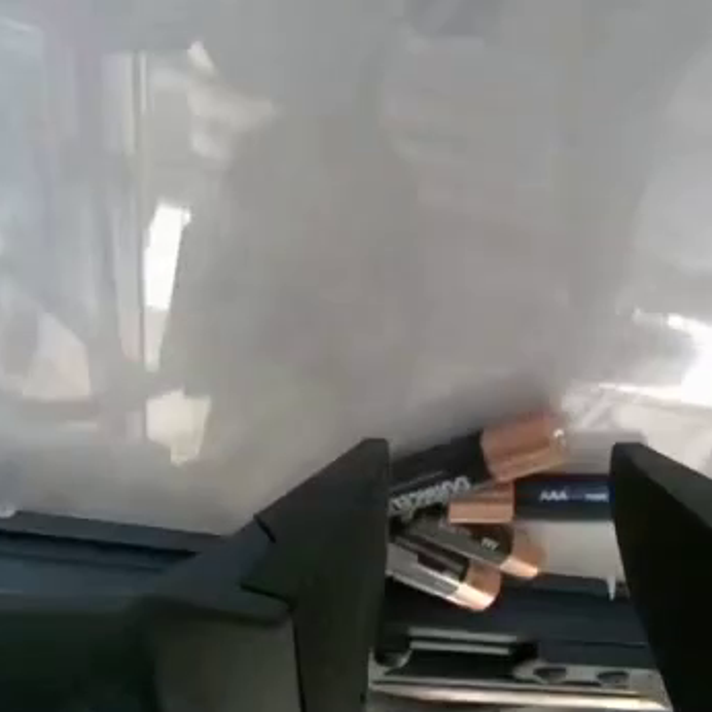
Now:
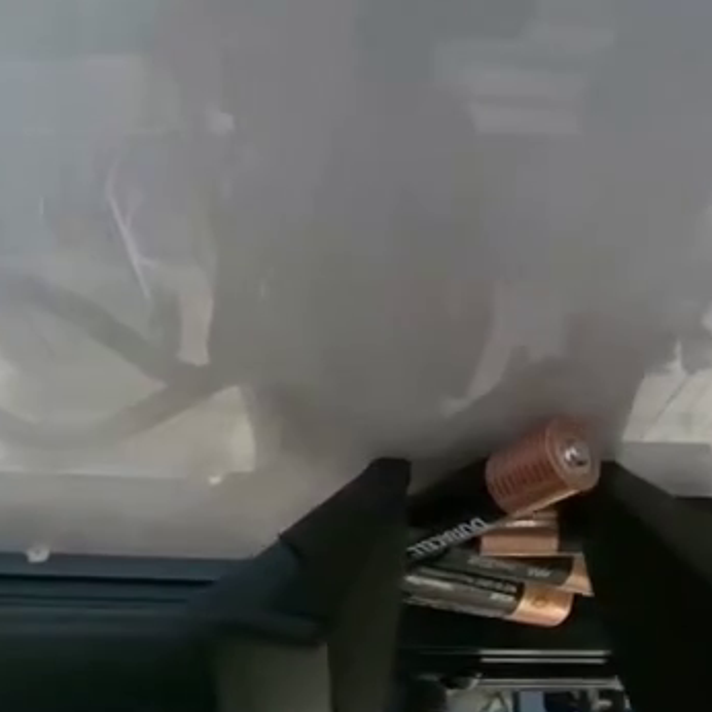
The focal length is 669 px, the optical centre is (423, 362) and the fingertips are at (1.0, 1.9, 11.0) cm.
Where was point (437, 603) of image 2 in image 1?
[399, 577]
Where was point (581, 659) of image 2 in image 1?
[491, 648]
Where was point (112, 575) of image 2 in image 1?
[70, 539]
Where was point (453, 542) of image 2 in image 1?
[432, 501]
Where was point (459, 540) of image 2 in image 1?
[438, 498]
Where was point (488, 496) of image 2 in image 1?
[481, 462]
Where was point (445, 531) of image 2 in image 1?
[427, 488]
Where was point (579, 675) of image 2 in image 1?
[482, 674]
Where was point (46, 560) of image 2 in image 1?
[11, 517]
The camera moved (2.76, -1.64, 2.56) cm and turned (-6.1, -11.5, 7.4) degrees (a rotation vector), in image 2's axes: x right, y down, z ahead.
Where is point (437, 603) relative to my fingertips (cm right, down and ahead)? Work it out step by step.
Same point in image 1: (399, 577)
Lens distortion: small
With the camera's turn undone = (399, 577) rotated by (6.1, 11.5, -7.4) degrees = (556, 496)
Disparity in x = 556 - 437 = 119 px
Pixels from centre = 556 - 423 = 133 px
Depth = (focal length · move right - pixels from centre · move ahead) / disparity = (669 · 2.76 - 133 · 2.56) / 119 = (1846.44 - 340.48) / 119 = 1505.96 / 119 = 12.7 cm
Right of the camera = (x - centre x) · depth / focal length = (437 - 423) · 12.7 / 669 = 0.3 cm
Down from the camera = (y - centre y) · depth / focal length = (603 - 362) · 12.7 / 669 = 4.6 cm
From the fingertips = (right, down, depth) - fingertips = (0.3, 4.6, 12.7) - (1.0, 1.9, 11.0) = (-0.7, 2.7, 1.7) cm
Between the fingers? no
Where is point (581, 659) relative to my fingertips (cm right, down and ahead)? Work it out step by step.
Same point in image 1: (491, 648)
Lens distortion: small
With the camera's turn undone = (491, 648) rotated by (6.1, 11.5, -7.4) degrees = (658, 558)
Disparity in y = 558 - 659 = -101 px
Pixels from centre = 558 - 362 = 196 px
Depth = (focal length · move down - pixels from centre · move ahead) / disparity = (669 · (-1.64) - 196 · 2.56) / (-101) = (-1097.16 - 501.76) / (-101) = -1598.92 / (-101) = 15.8 cm
Right of the camera = (x - centre x) · depth / focal length = (581 - 423) · 15.8 / 669 = 3.7 cm
Down from the camera = (y - centre y) · depth / focal length = (659 - 362) · 15.8 / 669 = 7.0 cm
From the fingertips = (right, down, depth) - fingertips = (3.7, 7.0, 15.8) - (1.0, 1.9, 11.0) = (2.7, 5.1, 4.8) cm
Between the fingers? no
